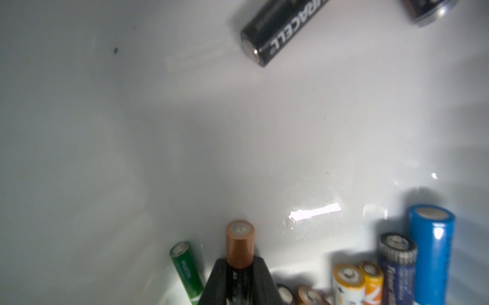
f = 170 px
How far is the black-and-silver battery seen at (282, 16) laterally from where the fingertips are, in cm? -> 1.4 centimeters right
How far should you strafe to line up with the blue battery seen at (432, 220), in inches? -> 3.3 inches right
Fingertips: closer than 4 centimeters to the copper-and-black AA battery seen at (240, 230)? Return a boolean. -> true
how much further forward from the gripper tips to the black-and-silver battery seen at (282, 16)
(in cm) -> 0.7 centimeters
